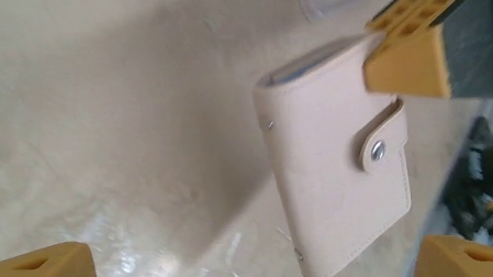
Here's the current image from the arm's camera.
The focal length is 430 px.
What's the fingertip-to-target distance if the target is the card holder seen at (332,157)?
roughly 107 millimeters

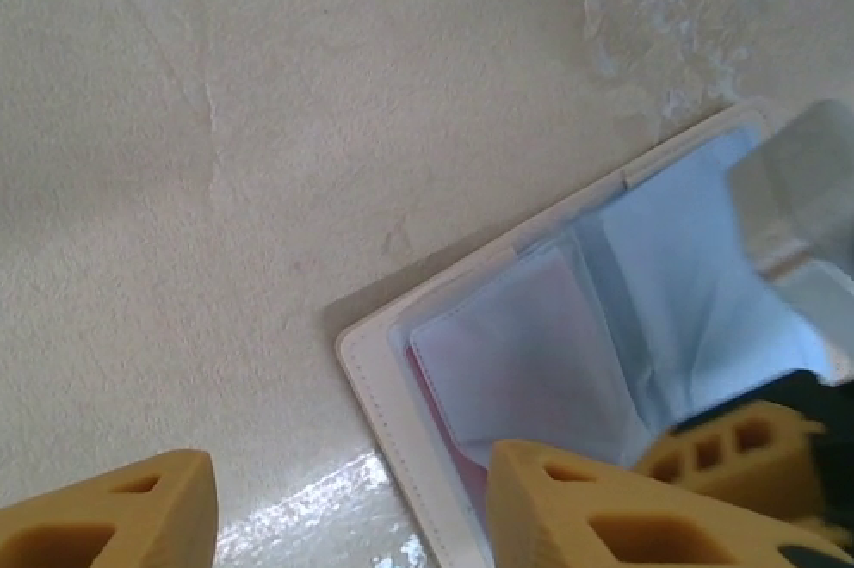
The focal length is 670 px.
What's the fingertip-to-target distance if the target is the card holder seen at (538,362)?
roughly 120 millimeters

